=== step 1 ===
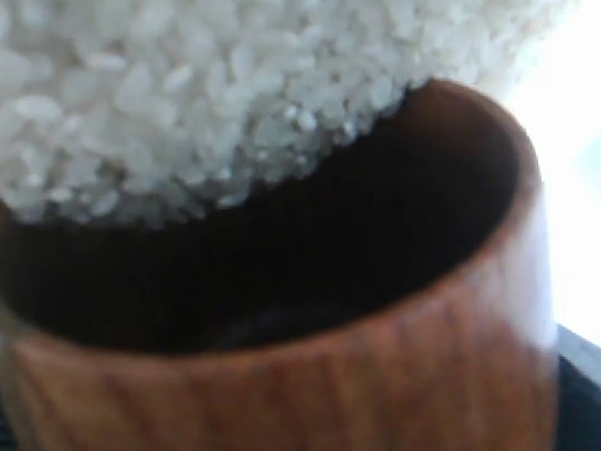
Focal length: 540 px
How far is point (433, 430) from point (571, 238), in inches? Roughly 21.7 inches
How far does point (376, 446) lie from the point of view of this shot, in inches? Roughly 2.5 inches
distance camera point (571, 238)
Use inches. Roughly 21.8 inches
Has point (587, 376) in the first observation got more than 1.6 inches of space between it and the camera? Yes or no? Yes
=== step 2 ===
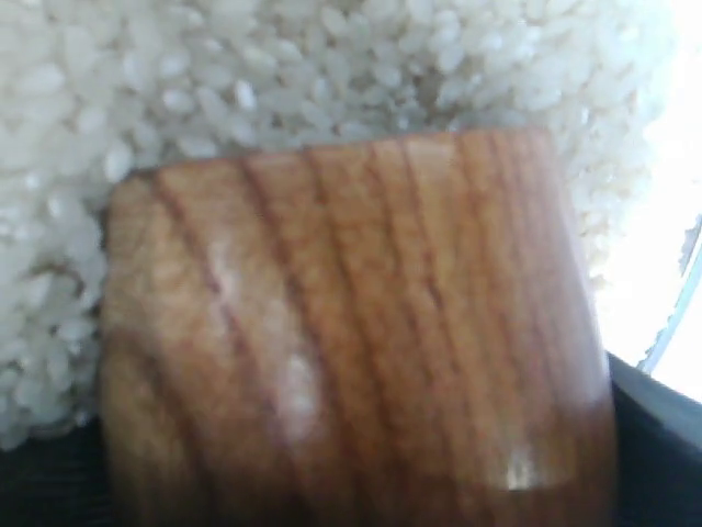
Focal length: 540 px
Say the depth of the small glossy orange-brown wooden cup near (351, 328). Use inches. Roughly 2.4 inches
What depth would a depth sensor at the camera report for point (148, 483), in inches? Roughly 2.7 inches
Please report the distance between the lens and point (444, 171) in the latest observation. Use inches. Roughly 2.6 inches
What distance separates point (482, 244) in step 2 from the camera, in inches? Roughly 2.6 inches
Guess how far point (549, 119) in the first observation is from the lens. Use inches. Roughly 9.3 inches
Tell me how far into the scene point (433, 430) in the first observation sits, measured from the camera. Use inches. Roughly 2.5 inches
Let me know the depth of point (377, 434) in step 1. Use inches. Roughly 2.4 inches
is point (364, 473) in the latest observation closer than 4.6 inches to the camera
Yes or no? Yes
